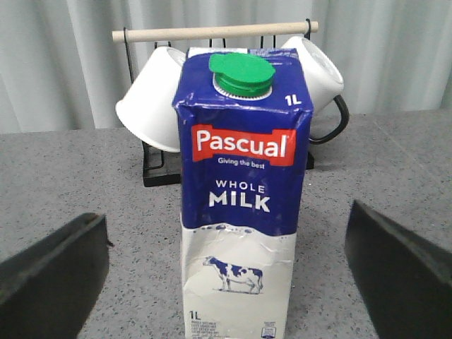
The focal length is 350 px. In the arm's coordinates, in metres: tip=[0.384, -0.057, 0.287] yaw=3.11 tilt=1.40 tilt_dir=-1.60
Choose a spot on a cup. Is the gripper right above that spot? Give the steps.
Cup: at (145, 111)
Going straight down, the gripper lands: below the image
Offset right in the image ≈ -0.080 m
Offset up in the image ≈ 0.252 m
Image right, in the arm's axes = (cos(yaw), sin(yaw)) = (cos(3.11), sin(3.11)) = (-1.000, 0.032)
Image up, in the arm's axes = (-sin(yaw), cos(yaw)) = (-0.032, -1.000)
Move = offset right * image right + offset up * image up = -0.080 * (-1.000, 0.032) + 0.252 * (-0.032, -1.000) = (0.072, -0.255) m
New position = tip + move = (0.384, -0.057) + (0.072, -0.255) = (0.456, -0.312) m
Distance to move = sqrt(0.072^2 + (-0.255)^2) = 0.265 m
Lined up (within 0.02 m)? 0.265 >= 0.02, so no
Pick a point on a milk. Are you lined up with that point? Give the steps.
Milk: at (244, 144)
Going straight down, the gripper lands: below the image
Offset right in the image ≈ 0.010 m
Offset up in the image ≈ 0.075 m
Image right, in the arm's axes = (cos(yaw), sin(yaw)) = (cos(3.11), sin(3.11)) = (-1.000, 0.032)
Image up, in the arm's axes = (-sin(yaw), cos(yaw)) = (-0.032, -1.000)
Move = offset right * image right + offset up * image up = 0.010 * (-1.000, 0.032) + 0.075 * (-0.032, -1.000) = (-0.012, -0.075) m
New position = tip + move = (0.384, -0.057) + (-0.012, -0.075) = (0.372, -0.132) m
Distance to move = sqrt((-0.012)^2 + (-0.075)^2) = 0.076 m
Lined up (within 0.02 m)? 0.076 >= 0.02, so no
